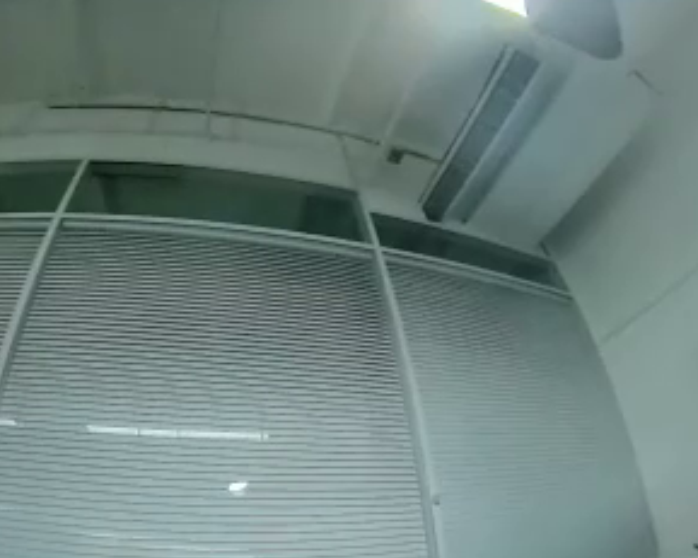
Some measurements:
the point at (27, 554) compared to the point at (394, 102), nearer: The point at (27, 554)
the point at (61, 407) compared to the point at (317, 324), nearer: The point at (61, 407)
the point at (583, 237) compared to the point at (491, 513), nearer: The point at (491, 513)
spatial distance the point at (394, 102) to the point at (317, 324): 1.65 m
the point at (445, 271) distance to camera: 1.73 m
